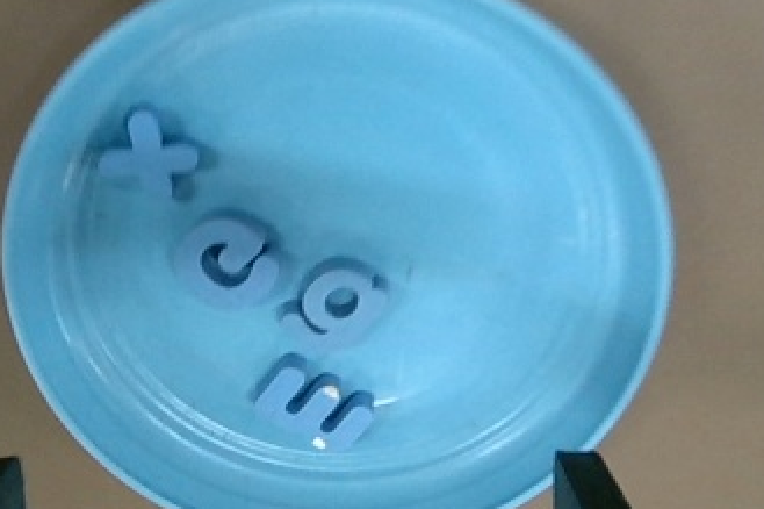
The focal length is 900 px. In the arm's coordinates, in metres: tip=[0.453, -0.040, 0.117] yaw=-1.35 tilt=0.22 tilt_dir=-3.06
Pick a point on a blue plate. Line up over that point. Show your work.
Blue plate: pixel (340, 245)
Going straight down, the gripper lands at: (321, 207)
Offset right in the image: about 0.006 m
Offset up in the image: about -0.013 m
Image right, in the arm's axes = (cos(yaw), sin(yaw)) = (cos(-1.35), sin(-1.35)) = (0.219, -0.976)
Image up, in the arm's axes = (-sin(yaw), cos(yaw)) = (0.976, 0.219)
Move = offset right * image right + offset up * image up = 0.006 * (0.219, -0.976) + (-0.013) * (0.976, 0.219) = (-0.011, -0.009) m
Target = tip + move = (0.453, -0.040) + (-0.011, -0.009) = (0.442, -0.049) m
Distance to move = sqrt((-0.011)^2 + (-0.009)^2) = 0.014 m
Already lined up (within 0.02 m)? 0.014 < 0.02, so yes
